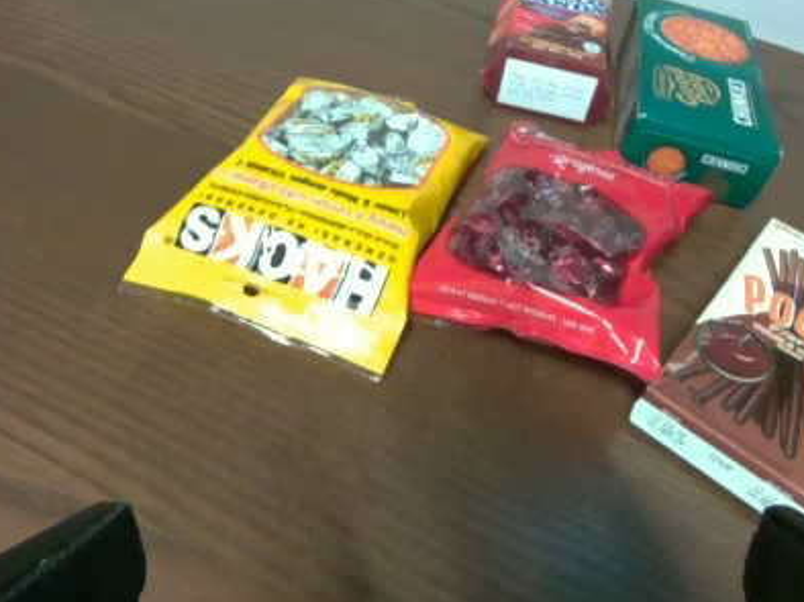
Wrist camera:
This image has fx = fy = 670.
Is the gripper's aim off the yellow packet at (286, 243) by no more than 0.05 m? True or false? False
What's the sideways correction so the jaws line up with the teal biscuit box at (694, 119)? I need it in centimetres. Right 13.5 cm
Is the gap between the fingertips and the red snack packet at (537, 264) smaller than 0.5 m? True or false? True
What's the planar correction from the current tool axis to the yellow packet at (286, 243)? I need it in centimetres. Left 6.2 cm, then down 2.4 cm
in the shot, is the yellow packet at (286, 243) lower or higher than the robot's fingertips Higher
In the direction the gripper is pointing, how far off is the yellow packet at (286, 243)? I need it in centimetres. Approx. 18.4 cm
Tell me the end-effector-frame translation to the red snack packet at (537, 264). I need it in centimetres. Right 4.1 cm, then down 3.3 cm, then forward 18.5 cm
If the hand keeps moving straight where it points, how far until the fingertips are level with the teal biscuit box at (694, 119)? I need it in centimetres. Approx. 28.7 cm
